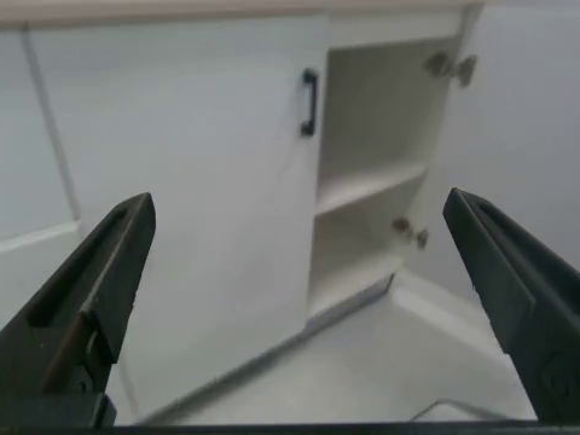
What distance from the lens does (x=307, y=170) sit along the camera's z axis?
2.254ft

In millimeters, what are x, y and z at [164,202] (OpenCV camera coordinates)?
(-174, -21, 538)

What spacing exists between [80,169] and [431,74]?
29.25 inches

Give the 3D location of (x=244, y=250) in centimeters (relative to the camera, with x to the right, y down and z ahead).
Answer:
(-8.0, 5.8, 68.0)

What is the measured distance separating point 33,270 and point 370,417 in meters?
0.702

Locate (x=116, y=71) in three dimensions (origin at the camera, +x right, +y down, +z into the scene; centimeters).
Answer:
(-19.0, -15.9, 42.3)

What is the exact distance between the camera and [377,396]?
0.876 meters

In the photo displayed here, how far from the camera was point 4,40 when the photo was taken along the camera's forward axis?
0.351m

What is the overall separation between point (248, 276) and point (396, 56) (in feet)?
2.001

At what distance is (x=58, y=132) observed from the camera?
416 mm

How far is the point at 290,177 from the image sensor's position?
2.196 ft

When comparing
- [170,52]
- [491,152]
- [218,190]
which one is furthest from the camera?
[491,152]

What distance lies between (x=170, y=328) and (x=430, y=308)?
71.6 centimetres

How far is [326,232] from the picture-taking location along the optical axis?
1.210 m

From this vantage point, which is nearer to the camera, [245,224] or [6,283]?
[6,283]

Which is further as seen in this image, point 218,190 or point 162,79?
point 218,190

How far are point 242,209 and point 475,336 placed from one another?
2.383 feet

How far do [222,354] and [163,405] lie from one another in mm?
145

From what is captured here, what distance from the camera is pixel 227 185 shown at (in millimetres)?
594

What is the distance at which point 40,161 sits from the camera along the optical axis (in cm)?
41.8

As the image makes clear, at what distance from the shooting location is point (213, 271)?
658 mm

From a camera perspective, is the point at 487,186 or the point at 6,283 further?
the point at 487,186

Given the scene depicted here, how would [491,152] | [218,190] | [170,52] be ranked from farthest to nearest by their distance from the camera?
[491,152]
[218,190]
[170,52]
